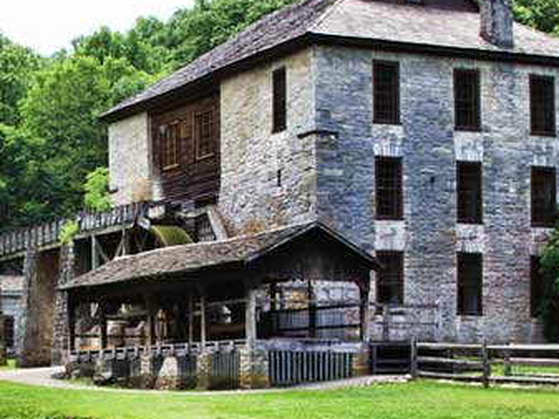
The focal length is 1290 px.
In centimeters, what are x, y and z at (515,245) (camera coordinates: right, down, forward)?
(756, 120, 4290)

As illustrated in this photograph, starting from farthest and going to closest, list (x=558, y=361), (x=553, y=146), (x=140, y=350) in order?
(x=553, y=146) > (x=140, y=350) > (x=558, y=361)

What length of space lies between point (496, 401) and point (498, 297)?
56.9 ft

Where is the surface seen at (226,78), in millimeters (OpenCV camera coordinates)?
(-1833, -4487, 44553)

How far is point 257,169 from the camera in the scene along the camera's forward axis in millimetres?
42385

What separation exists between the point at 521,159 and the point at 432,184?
11.8ft

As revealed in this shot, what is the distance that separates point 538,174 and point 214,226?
10.8 metres

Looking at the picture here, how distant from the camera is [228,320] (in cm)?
4397

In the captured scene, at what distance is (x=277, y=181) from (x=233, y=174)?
2.84 metres

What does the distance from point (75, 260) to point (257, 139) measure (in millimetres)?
8924

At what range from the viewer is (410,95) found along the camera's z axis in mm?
41463

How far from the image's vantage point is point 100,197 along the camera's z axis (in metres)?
62.3

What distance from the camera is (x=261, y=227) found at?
138ft

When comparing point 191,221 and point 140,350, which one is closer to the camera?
point 140,350

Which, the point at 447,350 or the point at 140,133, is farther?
the point at 140,133

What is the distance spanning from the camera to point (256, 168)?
42.5m

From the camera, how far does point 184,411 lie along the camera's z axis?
2381 cm

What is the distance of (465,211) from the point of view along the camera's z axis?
4228cm

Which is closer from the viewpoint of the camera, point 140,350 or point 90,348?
point 140,350

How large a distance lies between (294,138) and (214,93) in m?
6.01

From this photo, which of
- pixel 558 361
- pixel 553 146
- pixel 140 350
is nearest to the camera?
pixel 558 361

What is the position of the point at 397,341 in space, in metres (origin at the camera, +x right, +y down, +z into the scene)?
(3.37, 3.83, 37.74)

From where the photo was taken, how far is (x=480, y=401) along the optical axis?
25.4m
